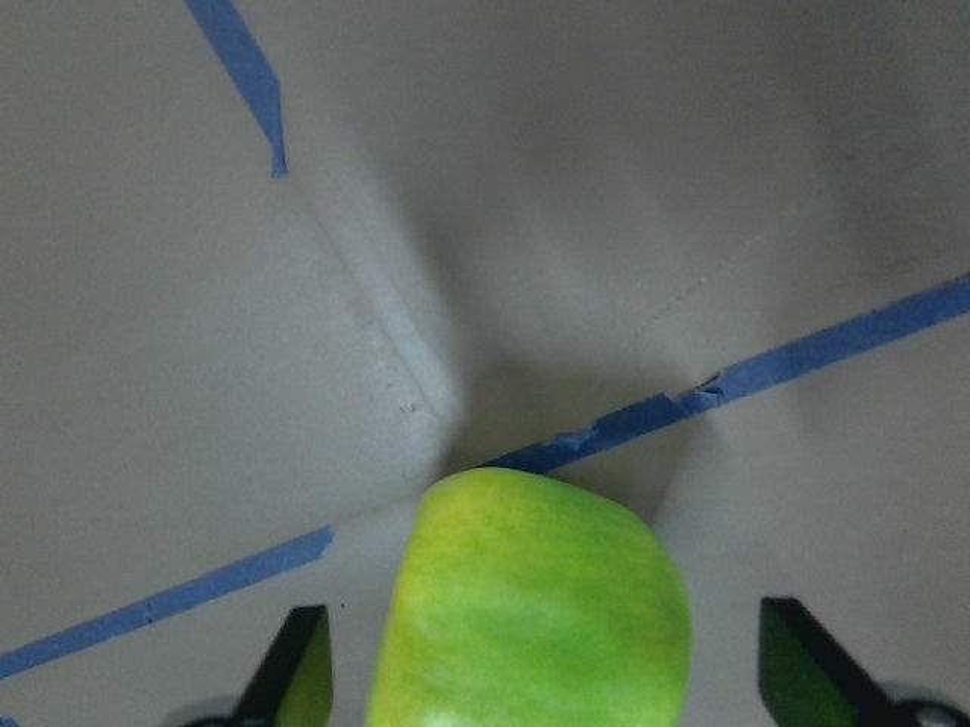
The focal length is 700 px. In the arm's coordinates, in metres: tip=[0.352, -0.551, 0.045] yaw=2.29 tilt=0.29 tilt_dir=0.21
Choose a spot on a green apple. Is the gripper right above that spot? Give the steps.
Green apple: at (540, 614)
Where the gripper would land: (539, 617)
Offset right in the picture ≈ 0.000 m
Offset up in the picture ≈ 0.009 m
Picture right, in the arm's axes = (cos(yaw), sin(yaw)) = (cos(2.29), sin(2.29)) = (-0.659, 0.752)
Picture up, in the arm's axes = (-sin(yaw), cos(yaw)) = (-0.752, -0.659)
Move = offset right × picture right + offset up × picture up = 0.000 × (-0.659, 0.752) + 0.009 × (-0.752, -0.659) = (-0.007, -0.006) m
Target = tip + move = (0.352, -0.551) + (-0.007, -0.006) = (0.345, -0.557) m
Length of the move = √((-0.007)² + (-0.006)²) = 0.009 m
Lined up (within 0.02 m)? 0.009 < 0.02, so yes
